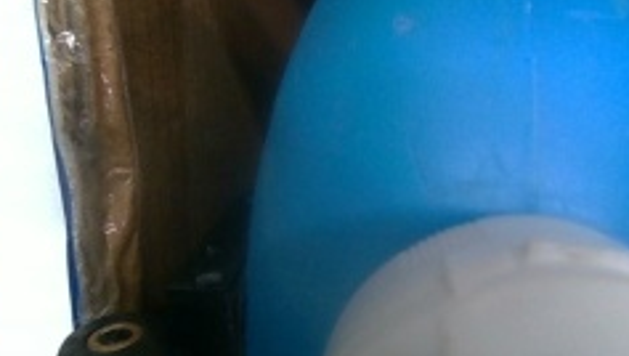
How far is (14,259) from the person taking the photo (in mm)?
261

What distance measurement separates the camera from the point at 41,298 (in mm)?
262

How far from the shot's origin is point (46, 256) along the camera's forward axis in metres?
0.258

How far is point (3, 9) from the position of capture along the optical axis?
0.239 meters

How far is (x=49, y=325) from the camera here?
0.865ft

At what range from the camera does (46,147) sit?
0.812 ft
